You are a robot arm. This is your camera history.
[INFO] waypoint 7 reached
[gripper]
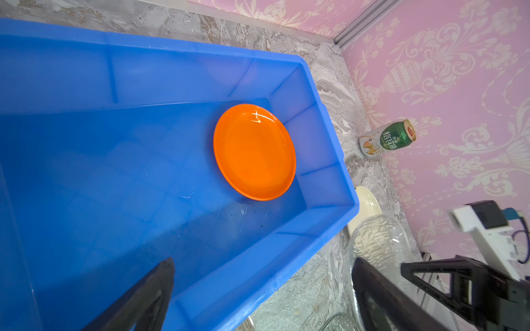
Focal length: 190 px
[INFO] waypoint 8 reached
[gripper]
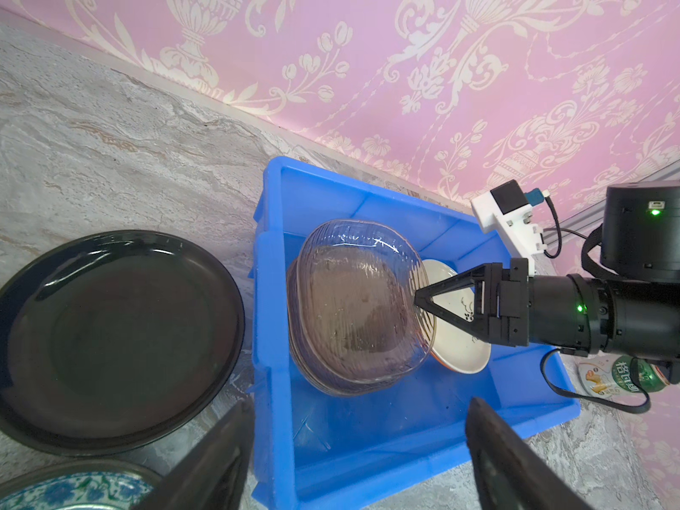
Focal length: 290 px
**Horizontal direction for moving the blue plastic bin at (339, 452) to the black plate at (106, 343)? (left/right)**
Left

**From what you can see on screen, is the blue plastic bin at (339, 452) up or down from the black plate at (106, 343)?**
Down

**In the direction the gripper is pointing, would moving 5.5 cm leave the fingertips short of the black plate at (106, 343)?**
Yes

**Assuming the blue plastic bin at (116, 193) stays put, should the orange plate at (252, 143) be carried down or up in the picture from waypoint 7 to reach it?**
Down

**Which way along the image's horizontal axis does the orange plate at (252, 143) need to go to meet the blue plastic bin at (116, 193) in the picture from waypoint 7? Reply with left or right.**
Left

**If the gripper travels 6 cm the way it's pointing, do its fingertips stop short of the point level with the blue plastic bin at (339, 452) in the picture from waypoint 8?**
Yes

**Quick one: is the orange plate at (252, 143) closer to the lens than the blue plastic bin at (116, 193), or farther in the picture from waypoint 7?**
Farther

